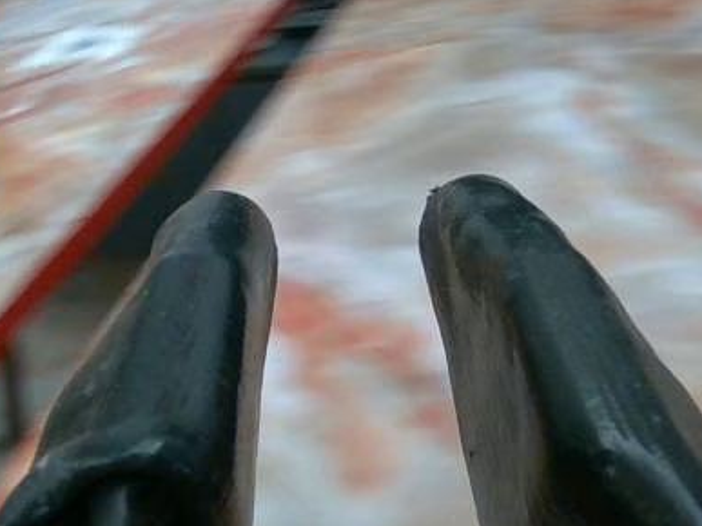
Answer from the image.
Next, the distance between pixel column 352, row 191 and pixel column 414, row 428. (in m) 0.165 m
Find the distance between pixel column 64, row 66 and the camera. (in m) 0.683 m
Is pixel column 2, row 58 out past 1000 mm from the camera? no
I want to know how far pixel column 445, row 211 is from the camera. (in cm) 9.5 cm
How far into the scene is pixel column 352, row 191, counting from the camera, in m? 0.372 m
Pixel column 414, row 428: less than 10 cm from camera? no
